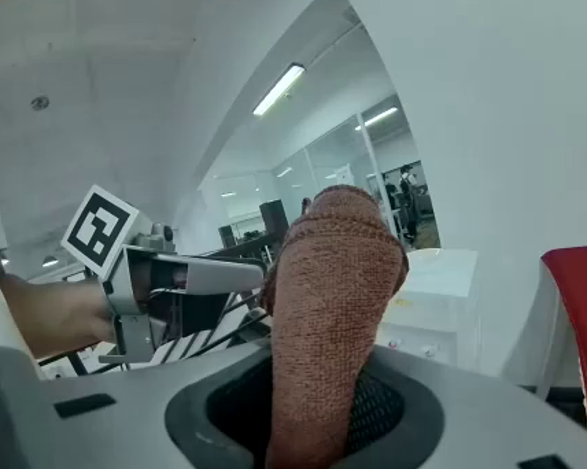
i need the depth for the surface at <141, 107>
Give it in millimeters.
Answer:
2830 millimeters.
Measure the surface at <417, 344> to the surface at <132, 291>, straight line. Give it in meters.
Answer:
0.63 meters.
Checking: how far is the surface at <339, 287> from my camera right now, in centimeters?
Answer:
7 centimeters.
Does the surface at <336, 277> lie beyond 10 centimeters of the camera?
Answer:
No.
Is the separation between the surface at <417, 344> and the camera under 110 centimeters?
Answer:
Yes.
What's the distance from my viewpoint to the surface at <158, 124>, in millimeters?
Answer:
3354 millimeters.
